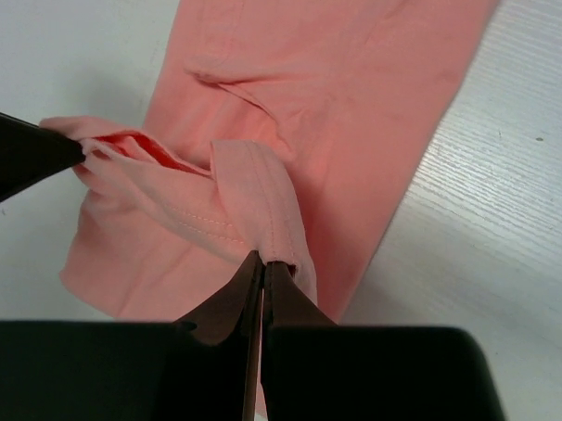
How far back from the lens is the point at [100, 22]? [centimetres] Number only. 33.0
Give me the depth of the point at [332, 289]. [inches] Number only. 9.6
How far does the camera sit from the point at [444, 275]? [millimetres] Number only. 218
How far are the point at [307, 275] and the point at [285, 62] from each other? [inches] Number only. 6.9
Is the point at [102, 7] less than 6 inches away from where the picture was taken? no
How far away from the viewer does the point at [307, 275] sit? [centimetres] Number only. 14.5
